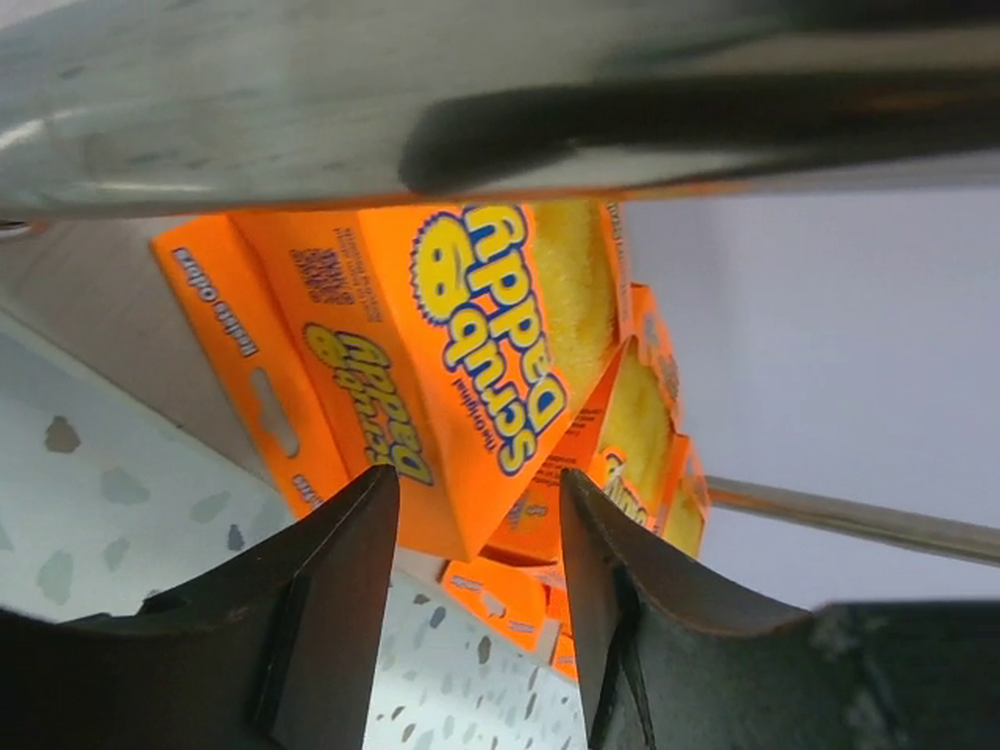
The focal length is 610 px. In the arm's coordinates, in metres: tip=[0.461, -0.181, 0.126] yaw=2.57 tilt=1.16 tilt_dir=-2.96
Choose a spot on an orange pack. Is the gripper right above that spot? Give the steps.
Orange pack: at (210, 266)
Where the gripper would land: (440, 473)
Gap right in the picture ≈ -0.035 m
Gap up in the picture ≈ 0.050 m
Picture right, in the arm's axes = (cos(yaw), sin(yaw)) = (cos(2.57), sin(2.57)) = (-0.841, 0.541)
Picture up, in the arm's axes = (-sin(yaw), cos(yaw)) = (-0.541, -0.841)
Move = gap right × picture right + gap up × picture up = -0.035 × (-0.841, 0.541) + 0.050 × (-0.541, -0.841) = (0.002, -0.061) m
New position = tip + move = (0.461, -0.181) + (0.002, -0.061) = (0.463, -0.242) m
Distance to move = √(0.002² + (-0.061)²) = 0.061 m
Lined up (within 0.02 m)? 0.061 ≥ 0.02, so no
